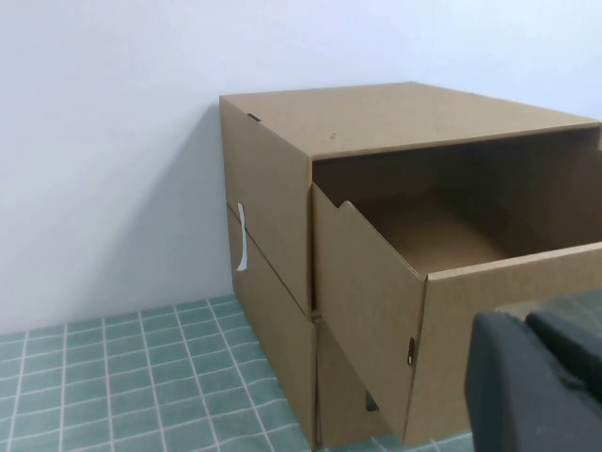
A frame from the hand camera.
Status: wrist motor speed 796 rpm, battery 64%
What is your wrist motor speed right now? 796 rpm
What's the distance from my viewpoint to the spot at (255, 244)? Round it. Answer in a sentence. I'd say 62 centimeters.
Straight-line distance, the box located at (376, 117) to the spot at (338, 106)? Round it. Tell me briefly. Just about 7 centimeters.
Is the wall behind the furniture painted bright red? No, it's a pale, whitish wall.
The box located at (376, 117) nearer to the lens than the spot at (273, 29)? Yes
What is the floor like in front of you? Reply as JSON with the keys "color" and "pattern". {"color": "green", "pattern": "grid of tiles with light lines"}
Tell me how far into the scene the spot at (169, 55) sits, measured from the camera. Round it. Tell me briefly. 65 centimeters or so.
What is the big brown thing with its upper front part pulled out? A cardboard drawer unit
